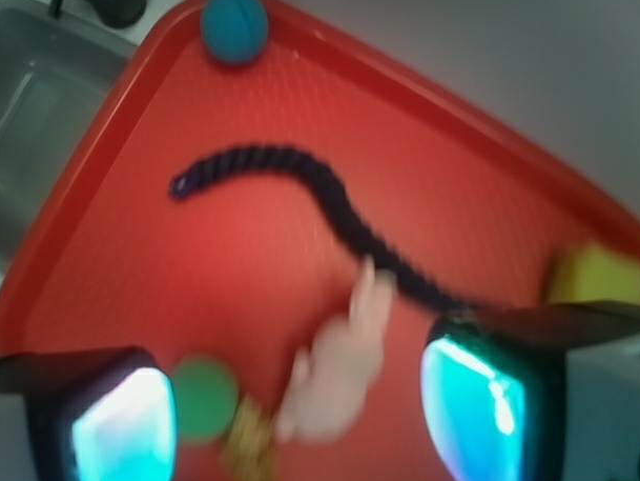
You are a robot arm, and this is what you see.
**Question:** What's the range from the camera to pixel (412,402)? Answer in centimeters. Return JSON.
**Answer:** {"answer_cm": 20.2}

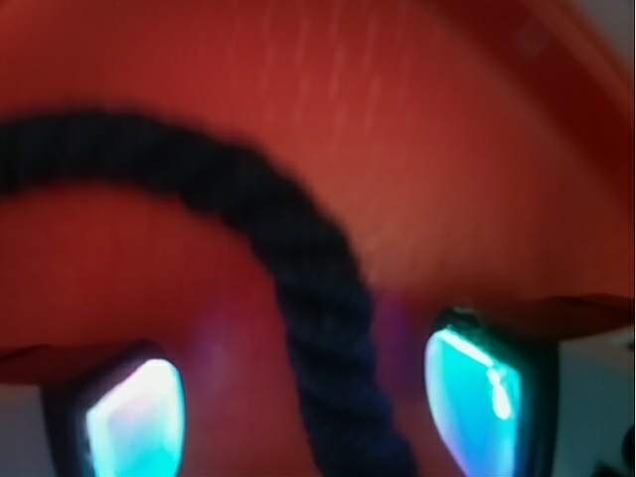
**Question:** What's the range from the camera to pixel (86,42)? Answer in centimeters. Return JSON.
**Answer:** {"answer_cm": 6.9}

